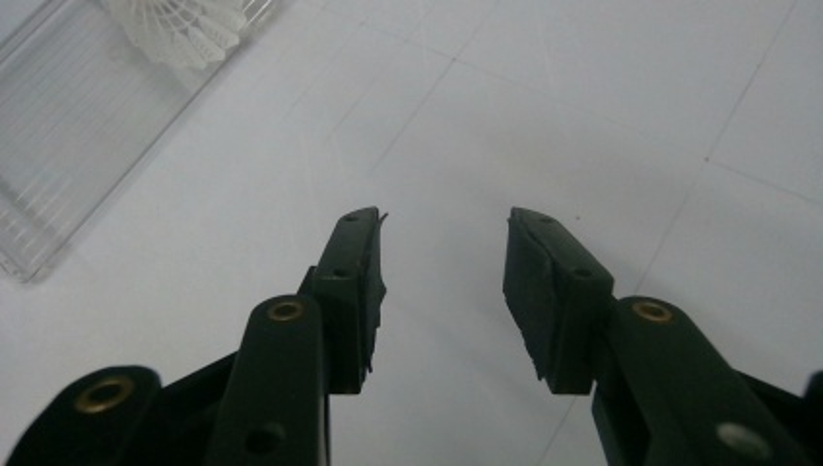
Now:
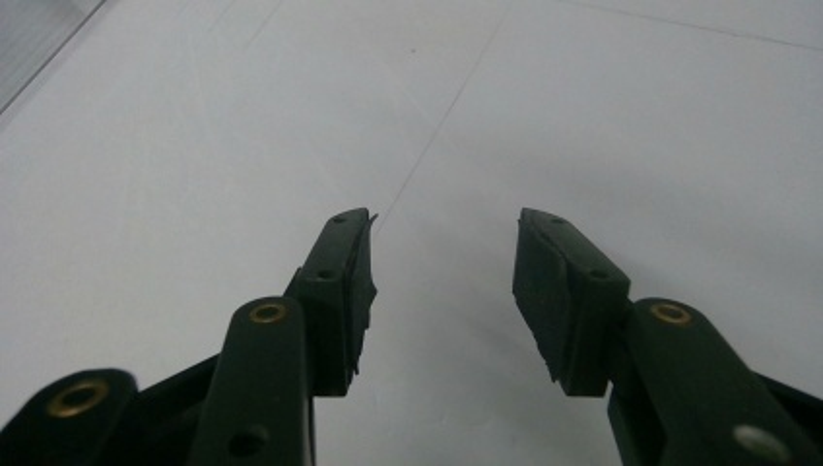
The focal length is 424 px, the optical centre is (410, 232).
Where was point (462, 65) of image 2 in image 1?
[638, 249]
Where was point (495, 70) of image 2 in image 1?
[679, 265]
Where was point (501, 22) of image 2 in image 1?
[684, 198]
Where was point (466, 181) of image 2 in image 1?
hidden
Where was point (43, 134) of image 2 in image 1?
[139, 242]
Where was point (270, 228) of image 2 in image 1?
[408, 425]
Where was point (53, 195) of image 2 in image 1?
[151, 324]
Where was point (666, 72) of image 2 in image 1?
out of view
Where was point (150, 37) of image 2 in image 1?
[257, 138]
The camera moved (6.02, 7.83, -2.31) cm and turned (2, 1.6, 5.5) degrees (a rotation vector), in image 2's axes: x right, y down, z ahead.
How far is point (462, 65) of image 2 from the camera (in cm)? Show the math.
In image 1: (638, 249)
Lens distortion: small
Without the rotation = (638, 249) rotated by (-2, -1.6, -5.5) degrees = (624, 242)
Disparity in y = 242 - 65 = 177 px
Pixels from centre = 242 - 232 = 10 px
Depth = (focal length * move down - pixels from centre * move ahead) / disparity = (424 * 7.83 - 10 * (-2.31)) / 177 = (3319.92 - (-23.1)) / 177 = 3343.02 / 177 = 18.9 cm
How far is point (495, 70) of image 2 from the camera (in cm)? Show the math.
In image 1: (679, 265)
Lens distortion: small
Without the rotation = (679, 265) rotated by (-2, -1.6, -5.5) degrees = (666, 254)
Disparity in y = 254 - 70 = 184 px
Pixels from centre = 254 - 232 = 22 px
Depth = (focal length * move down - pixels from centre * move ahead) / disparity = (424 * 7.83 - 22 * (-2.31)) / 184 = (3319.92 - (-50.82)) / 184 = 3370.74 / 184 = 18.3 cm
